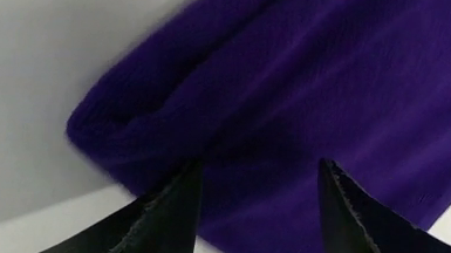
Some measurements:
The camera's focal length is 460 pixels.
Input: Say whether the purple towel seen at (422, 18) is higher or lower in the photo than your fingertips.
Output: Higher.
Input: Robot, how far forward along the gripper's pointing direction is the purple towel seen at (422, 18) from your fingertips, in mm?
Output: Around 45 millimeters.
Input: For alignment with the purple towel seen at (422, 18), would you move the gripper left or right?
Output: Right.
